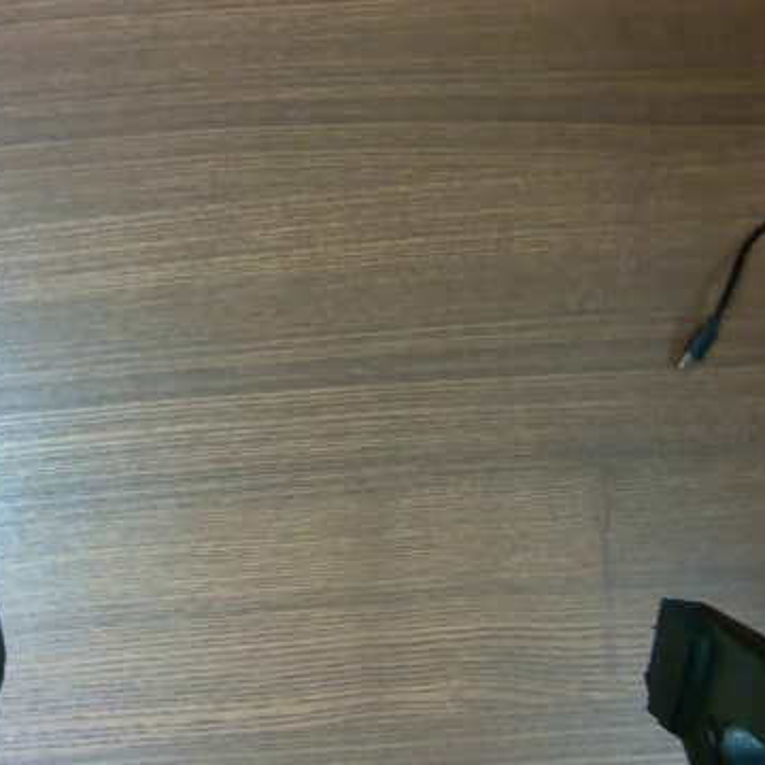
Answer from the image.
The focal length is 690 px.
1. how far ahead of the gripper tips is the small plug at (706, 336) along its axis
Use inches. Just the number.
9.1
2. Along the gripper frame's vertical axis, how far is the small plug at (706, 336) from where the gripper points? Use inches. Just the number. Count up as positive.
-1.7
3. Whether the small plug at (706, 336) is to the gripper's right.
Yes
